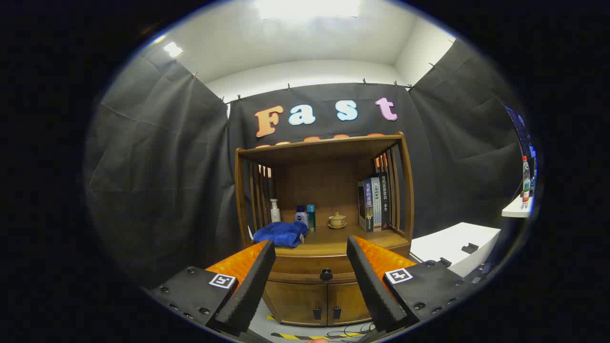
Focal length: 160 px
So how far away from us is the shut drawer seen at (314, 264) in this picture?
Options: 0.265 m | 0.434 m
0.434 m

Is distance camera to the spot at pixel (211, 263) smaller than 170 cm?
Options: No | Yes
Yes

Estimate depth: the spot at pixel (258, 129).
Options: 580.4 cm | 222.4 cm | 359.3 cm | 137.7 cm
137.7 cm

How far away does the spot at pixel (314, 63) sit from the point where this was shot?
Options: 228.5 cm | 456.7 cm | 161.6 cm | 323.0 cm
161.6 cm

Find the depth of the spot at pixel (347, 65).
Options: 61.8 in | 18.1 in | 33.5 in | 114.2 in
61.8 in

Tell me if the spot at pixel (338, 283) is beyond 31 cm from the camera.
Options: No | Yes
Yes

